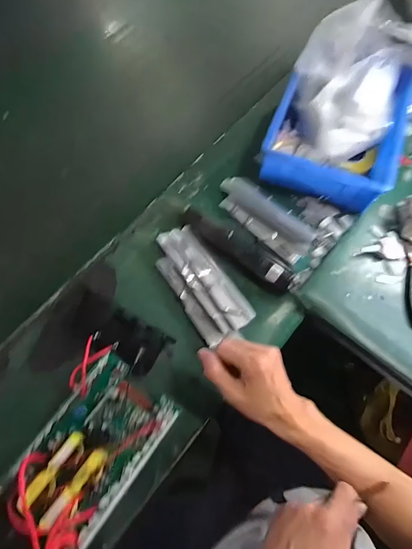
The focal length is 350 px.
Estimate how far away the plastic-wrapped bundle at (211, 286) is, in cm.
52.3
